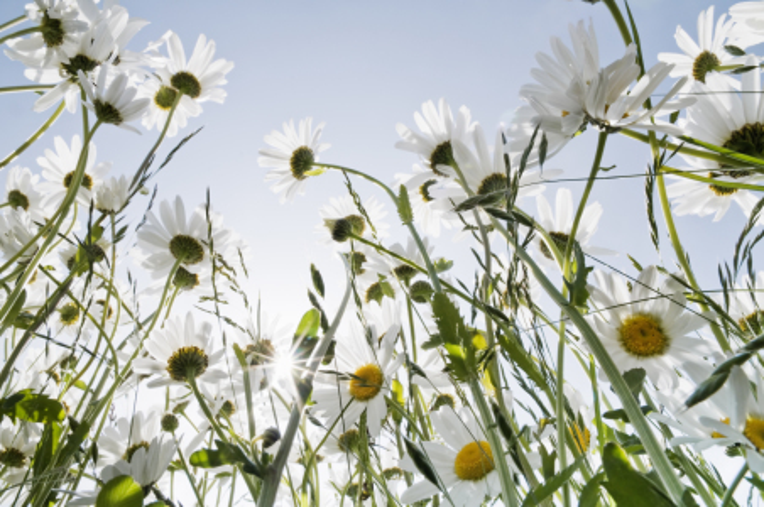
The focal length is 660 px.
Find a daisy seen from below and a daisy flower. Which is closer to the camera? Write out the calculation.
Daisy seen from below: at (553, 87), depth ≈ 20.9 cm
Daisy flower: at (616, 100), depth ≈ 18.0 cm
Comparison: 18.0 < 20.9
Answer: daisy flower
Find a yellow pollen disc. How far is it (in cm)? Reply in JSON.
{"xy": [643, 335], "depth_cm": 22.4}
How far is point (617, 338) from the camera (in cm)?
22.5
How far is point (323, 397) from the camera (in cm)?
26.2
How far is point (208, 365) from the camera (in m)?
0.303
